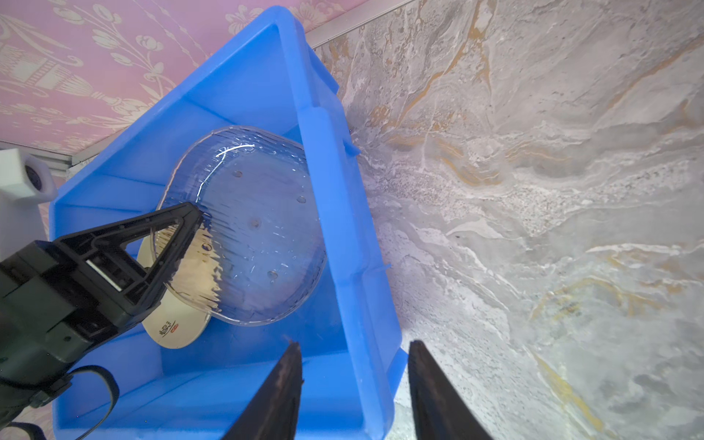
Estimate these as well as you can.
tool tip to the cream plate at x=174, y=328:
31.4cm
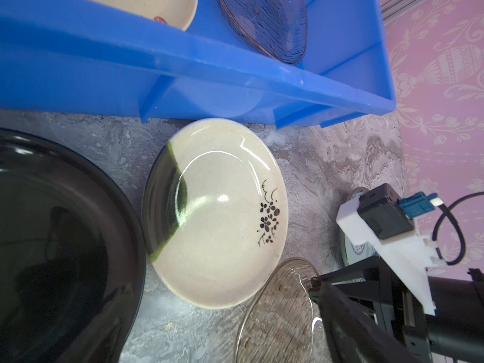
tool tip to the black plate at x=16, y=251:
11.4cm
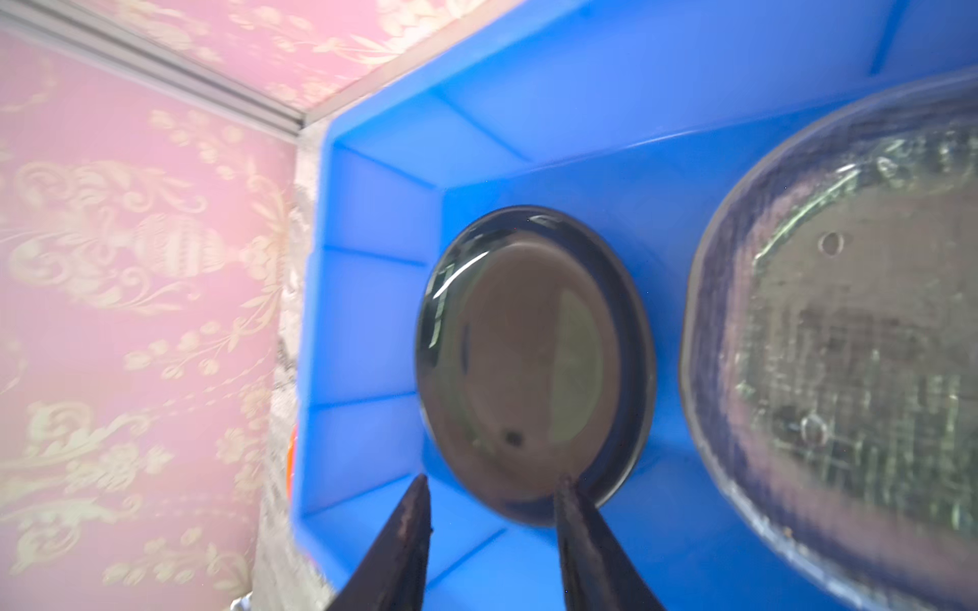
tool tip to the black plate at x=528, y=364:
9.2cm
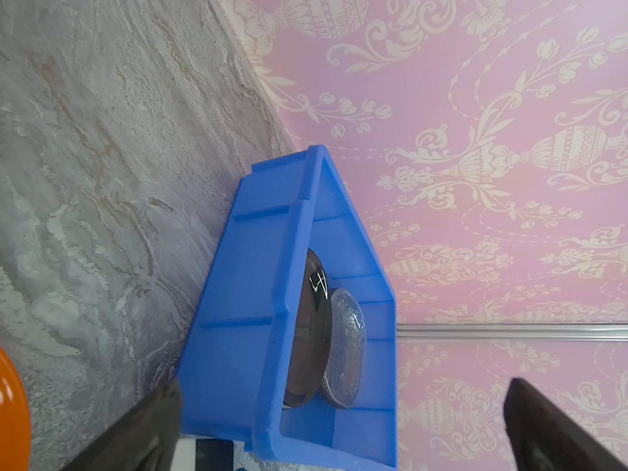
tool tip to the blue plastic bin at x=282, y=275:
15.0cm
